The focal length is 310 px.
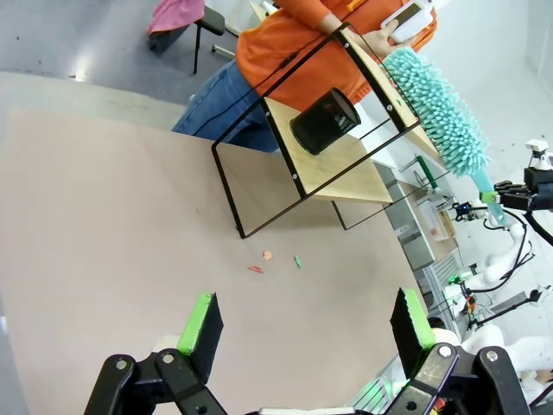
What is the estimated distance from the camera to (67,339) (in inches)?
11.27

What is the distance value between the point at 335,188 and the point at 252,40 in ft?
1.309

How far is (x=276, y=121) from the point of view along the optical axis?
21.45 inches

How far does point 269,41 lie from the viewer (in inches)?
24.23

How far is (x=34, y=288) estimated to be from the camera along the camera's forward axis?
0.282 meters

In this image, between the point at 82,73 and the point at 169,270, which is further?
the point at 82,73

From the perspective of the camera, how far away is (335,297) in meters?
0.726

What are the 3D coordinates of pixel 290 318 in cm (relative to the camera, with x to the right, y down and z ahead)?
(1.5, 18.3, 58.3)

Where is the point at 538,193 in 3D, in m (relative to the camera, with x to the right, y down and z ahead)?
(0.482, -0.058, 0.445)

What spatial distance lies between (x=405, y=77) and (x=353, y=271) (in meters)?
0.540

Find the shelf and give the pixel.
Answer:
[333, 165]

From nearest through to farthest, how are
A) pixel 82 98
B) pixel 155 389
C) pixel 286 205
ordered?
pixel 155 389 < pixel 286 205 < pixel 82 98

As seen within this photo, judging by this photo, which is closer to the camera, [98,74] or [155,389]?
[155,389]

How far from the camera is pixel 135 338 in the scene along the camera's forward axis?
0.353 meters

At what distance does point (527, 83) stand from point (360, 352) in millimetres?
4052

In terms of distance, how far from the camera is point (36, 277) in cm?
29.0

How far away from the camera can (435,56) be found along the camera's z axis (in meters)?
2.537

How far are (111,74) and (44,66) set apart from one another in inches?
15.30
